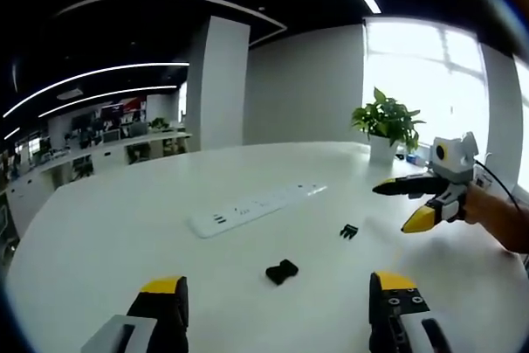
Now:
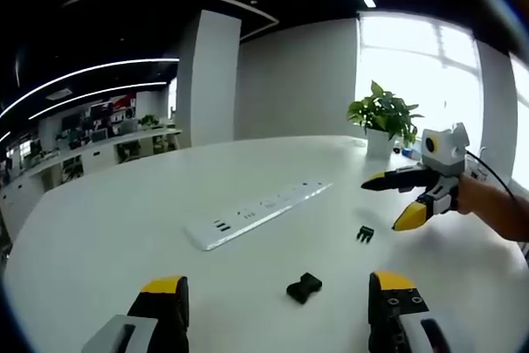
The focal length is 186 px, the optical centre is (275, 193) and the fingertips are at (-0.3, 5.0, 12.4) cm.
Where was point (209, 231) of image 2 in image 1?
[208, 222]
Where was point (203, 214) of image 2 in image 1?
[204, 208]
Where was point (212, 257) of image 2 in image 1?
[210, 245]
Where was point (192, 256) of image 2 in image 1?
[192, 245]
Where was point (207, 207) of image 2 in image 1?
[208, 203]
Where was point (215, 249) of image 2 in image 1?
[213, 237]
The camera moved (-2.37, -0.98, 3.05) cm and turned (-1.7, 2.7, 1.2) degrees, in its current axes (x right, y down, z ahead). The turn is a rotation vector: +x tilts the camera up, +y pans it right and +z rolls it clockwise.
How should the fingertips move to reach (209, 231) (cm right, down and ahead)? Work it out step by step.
Match in image 1: (208, 222)
Lens distortion: too large to triangulate
Depth: about 21.7 cm
Right of the camera: about -8.1 cm
Down from the camera: about 4.7 cm
Offset = (right, down, depth) - fingertips = (-8.1, 4.7, 21.7) - (-0.3, 5.0, 12.4) = (-7.8, -0.3, 9.3) cm
Between the fingers? no
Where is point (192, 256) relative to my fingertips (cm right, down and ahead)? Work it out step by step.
Match in image 1: (192, 245)
Lens distortion: too large to triangulate
Depth: about 17.3 cm
Right of the camera: about -8.7 cm
Down from the camera: about 6.6 cm
Offset = (right, down, depth) - fingertips = (-8.7, 6.6, 17.3) - (-0.3, 5.0, 12.4) = (-8.4, 1.6, 4.9) cm
Between the fingers? no
